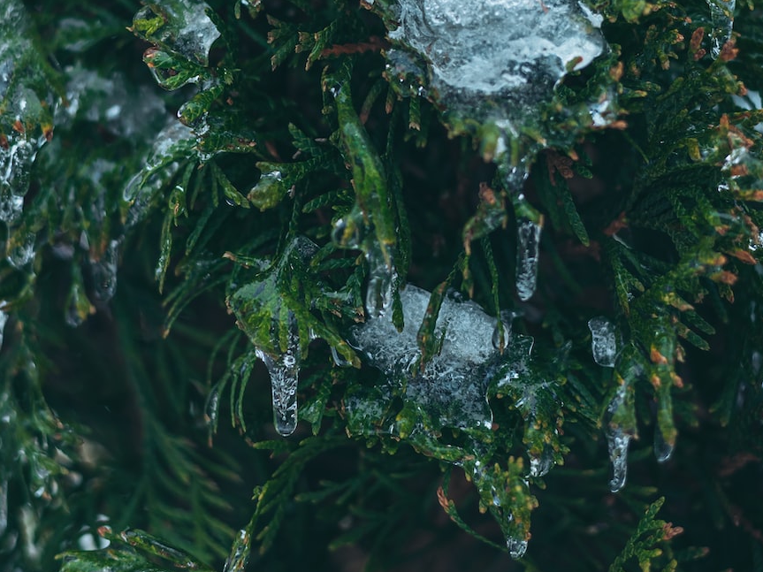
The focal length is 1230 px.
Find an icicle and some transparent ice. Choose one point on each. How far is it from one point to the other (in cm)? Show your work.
Icicle: pixel (285, 385), depth ≈ 29.3 cm
Transparent ice: pixel (498, 21), depth ≈ 29.3 cm
Difference in the image plane ≈ 10.0 cm
Depth difference = 29.3 - 29.3 = 0.0 cm
Distance = sqrt(difference in the image plane^2 + depth difference^2) = sqrt(10.0^2 + 0.0^2) = 10.0 cm
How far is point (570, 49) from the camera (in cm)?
28.9
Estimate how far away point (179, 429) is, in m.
0.367
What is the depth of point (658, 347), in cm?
28.1
